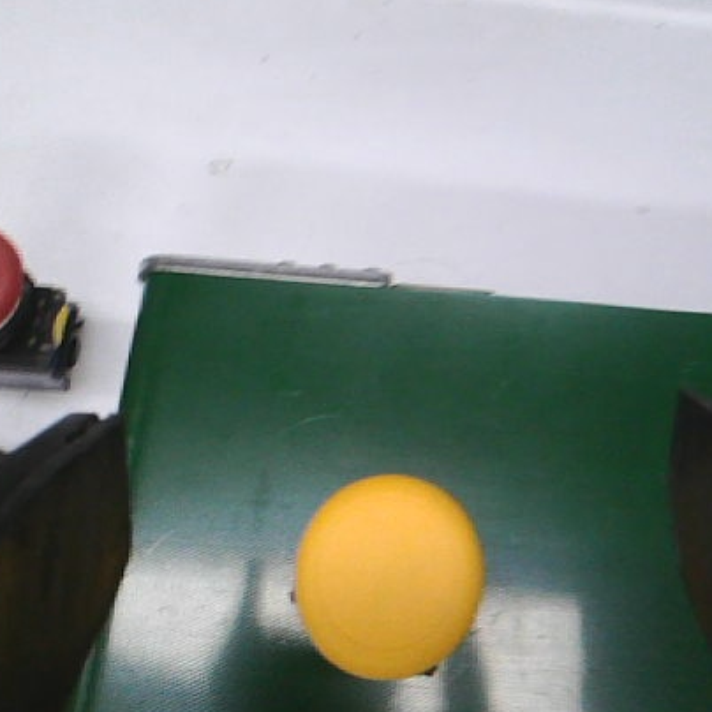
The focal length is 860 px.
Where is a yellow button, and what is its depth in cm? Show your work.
Pixel: (390, 577)
Endpoints: (296, 577), (483, 577)
Span in pixels = 483 - 296 = 187 px
True span ≈ 3.5 cm
Distance from the camera = focal length · true span / span in pixels = 860 · 3.5 / 187 = 16.1 cm
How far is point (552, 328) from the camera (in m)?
0.269
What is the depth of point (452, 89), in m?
0.382
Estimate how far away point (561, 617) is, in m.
0.239
